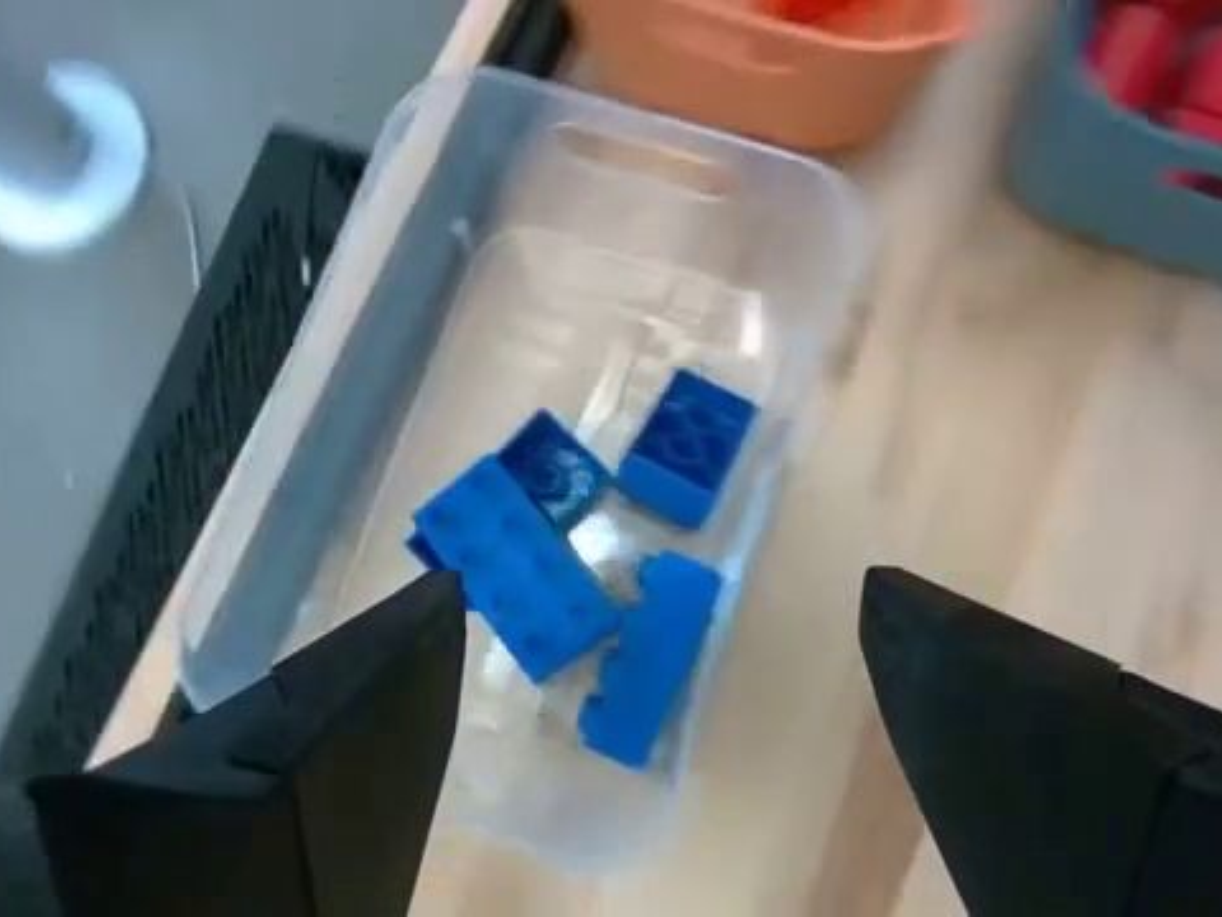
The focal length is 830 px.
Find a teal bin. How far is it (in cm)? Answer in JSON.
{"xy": [1215, 212], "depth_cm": 24.3}
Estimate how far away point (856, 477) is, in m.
0.287
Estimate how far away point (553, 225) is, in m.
0.310
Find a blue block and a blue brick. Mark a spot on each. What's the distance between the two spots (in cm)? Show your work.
Blue block: at (647, 666), depth ≈ 24.3 cm
Blue brick: at (540, 599), depth ≈ 24.1 cm
Offset in the image plane ≈ 3.7 cm
Depth offset = 24.3 - 24.1 = 0.2 cm
Straight-line distance = √(offset in the image plane² + depth offset²) = √(3.7² + 0.2²) = 3.7 cm
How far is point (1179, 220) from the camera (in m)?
0.253
